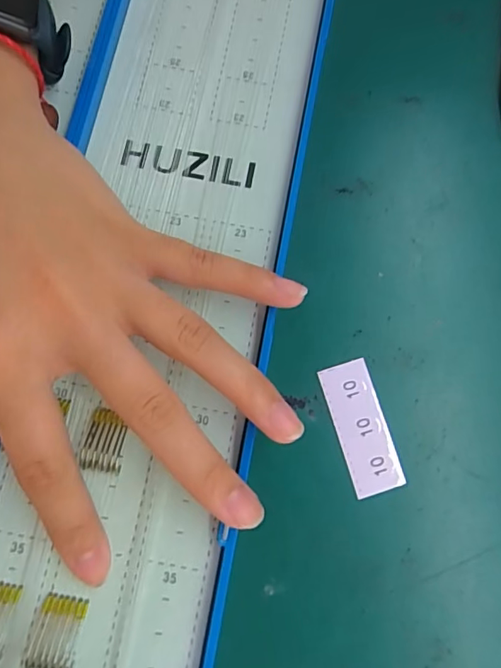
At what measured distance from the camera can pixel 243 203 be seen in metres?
0.189

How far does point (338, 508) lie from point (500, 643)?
0.217 ft

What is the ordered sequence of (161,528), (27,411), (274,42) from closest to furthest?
(27,411) < (161,528) < (274,42)

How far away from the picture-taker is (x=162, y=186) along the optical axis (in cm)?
19.0

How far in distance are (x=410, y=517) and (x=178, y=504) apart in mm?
80

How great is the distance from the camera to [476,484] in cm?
18.0

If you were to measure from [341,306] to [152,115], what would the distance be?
0.107 metres

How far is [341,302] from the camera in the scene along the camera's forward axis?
0.189m

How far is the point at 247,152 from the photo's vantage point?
0.630 feet

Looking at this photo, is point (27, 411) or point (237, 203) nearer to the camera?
point (27, 411)

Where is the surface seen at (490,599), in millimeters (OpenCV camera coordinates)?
(80, 88, 173)

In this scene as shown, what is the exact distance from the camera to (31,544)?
0.556 feet

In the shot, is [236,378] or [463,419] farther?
[463,419]

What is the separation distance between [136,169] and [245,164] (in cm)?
4.3

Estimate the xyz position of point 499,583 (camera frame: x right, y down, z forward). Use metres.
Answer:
(0.084, 0.083, 0.174)

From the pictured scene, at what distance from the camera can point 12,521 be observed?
0.170 metres

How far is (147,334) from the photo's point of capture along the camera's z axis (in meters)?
0.153

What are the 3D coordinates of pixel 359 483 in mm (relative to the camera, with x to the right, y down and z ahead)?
(38, 52, 179)

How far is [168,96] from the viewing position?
0.195 m

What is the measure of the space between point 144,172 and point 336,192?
76 millimetres

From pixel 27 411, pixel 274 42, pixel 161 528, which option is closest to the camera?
pixel 27 411

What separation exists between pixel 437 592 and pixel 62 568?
12.5cm
